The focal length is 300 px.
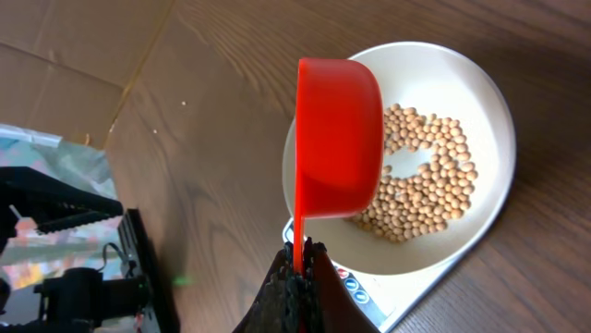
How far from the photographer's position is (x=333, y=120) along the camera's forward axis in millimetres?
93

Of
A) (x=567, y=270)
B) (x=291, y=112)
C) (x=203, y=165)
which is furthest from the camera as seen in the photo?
(x=203, y=165)

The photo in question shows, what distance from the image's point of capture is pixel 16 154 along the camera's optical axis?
80.0cm

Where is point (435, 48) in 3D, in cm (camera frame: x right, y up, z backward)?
(9.4, 7.6, -19.5)

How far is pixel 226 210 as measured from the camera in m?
0.460

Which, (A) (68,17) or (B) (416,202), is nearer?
(B) (416,202)

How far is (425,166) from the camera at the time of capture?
0.800 ft

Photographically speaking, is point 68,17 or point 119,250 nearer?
point 119,250

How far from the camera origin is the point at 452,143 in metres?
0.234

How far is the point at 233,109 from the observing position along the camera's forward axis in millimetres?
500

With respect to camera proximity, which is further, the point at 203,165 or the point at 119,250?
the point at 119,250

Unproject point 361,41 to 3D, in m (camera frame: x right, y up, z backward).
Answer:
(0.083, 0.149, -0.359)

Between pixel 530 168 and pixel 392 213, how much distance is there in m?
0.110

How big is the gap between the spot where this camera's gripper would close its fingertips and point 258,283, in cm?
32.3

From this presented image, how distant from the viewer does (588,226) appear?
0.677 ft

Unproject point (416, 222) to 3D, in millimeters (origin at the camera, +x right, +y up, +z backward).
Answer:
(99, -46, -239)

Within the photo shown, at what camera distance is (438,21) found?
0.996 feet

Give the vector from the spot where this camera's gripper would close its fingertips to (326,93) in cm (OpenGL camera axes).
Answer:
(1.1, 5.7, -0.1)

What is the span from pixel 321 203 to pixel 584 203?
0.229 metres

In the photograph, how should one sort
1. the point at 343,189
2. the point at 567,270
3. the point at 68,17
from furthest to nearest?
1. the point at 68,17
2. the point at 567,270
3. the point at 343,189

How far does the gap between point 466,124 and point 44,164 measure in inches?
41.35

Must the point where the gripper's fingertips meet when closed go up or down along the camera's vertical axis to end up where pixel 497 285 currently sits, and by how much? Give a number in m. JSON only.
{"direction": "down", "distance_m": 0.059}

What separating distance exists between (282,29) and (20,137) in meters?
0.779

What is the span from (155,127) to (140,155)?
0.270ft

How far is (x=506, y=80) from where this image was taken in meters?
0.254

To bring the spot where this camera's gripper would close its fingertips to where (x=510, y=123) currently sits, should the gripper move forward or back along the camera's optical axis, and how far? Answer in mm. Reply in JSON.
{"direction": "forward", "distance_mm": 65}

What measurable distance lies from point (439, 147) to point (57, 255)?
4.218 ft
